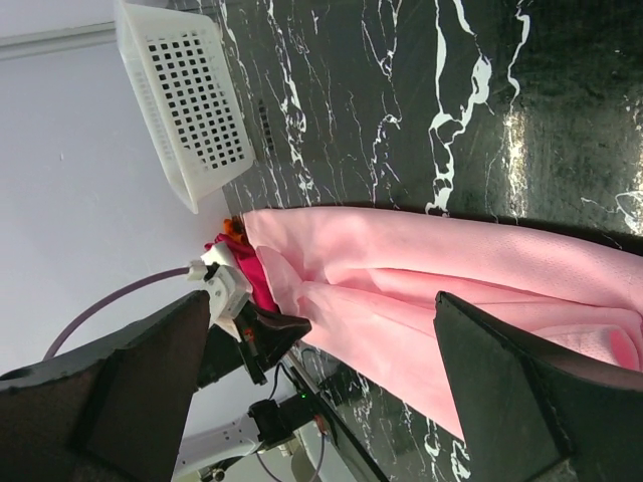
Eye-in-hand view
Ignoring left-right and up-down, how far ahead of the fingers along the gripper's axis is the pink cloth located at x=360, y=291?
about 11.4 centimeters
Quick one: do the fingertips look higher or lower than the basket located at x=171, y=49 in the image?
lower
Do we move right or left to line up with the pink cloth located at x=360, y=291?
right
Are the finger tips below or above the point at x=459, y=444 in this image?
above
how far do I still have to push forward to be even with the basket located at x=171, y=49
about 38.7 centimeters
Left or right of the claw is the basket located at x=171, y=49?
left
